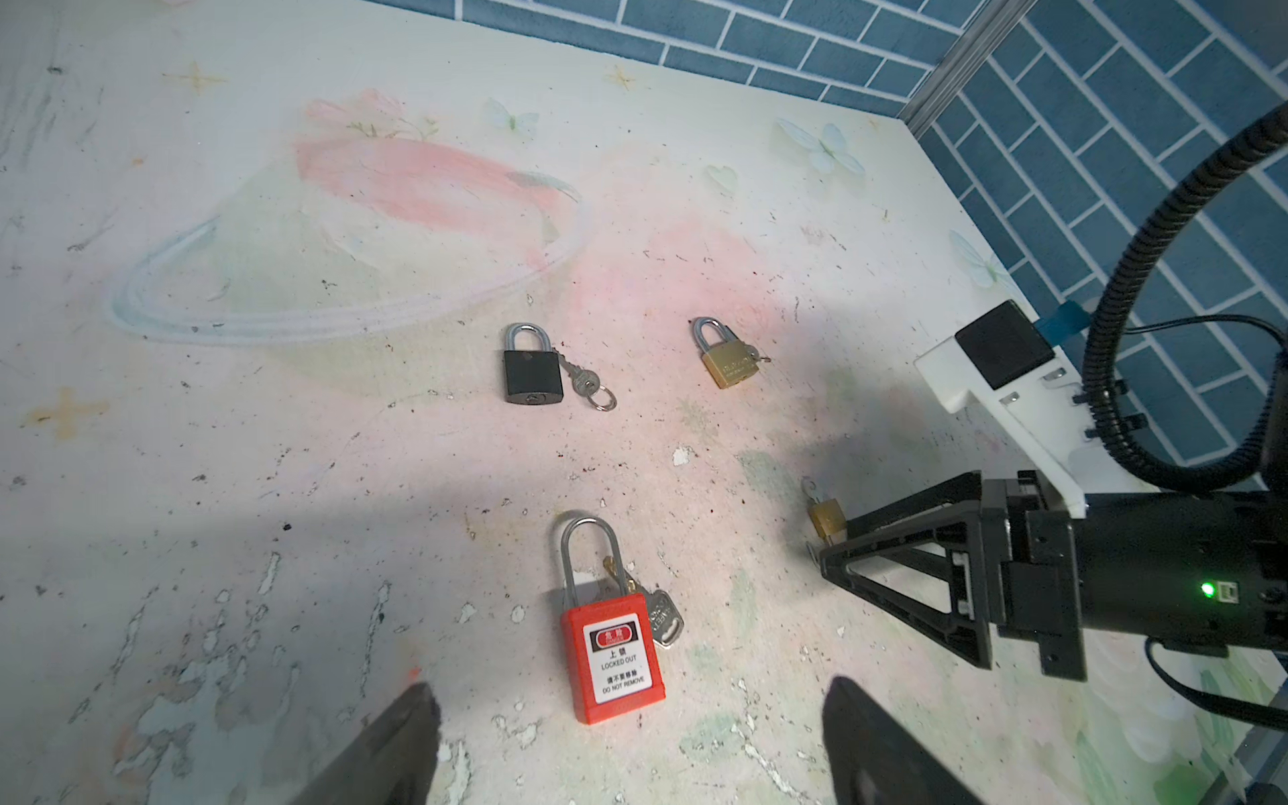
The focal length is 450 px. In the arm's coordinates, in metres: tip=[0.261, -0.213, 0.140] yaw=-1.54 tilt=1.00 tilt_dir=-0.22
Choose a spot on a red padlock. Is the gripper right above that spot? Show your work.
Red padlock: at (612, 651)
Where the gripper would land: (516, 699)
Gap right in the image ~ 0.038 m
Gap up in the image ~ 0.017 m
Image right, in the arm's axes = (cos(yaw), sin(yaw)) = (cos(-1.54), sin(-1.54)) = (0.031, -1.000)
Image up, in the arm's axes = (-sin(yaw), cos(yaw)) = (1.000, 0.031)
Move = gap right * image right + gap up * image up = 0.038 * (0.031, -1.000) + 0.017 * (1.000, 0.031) = (0.018, -0.037) m
Goal = tip + move = (0.261, -0.213) + (0.018, -0.037) = (0.279, -0.250) m
Distance to move = sqrt(0.018**2 + (-0.037)**2) = 0.041 m
Lined up (within 0.02 m)? 0.041 >= 0.02, so no
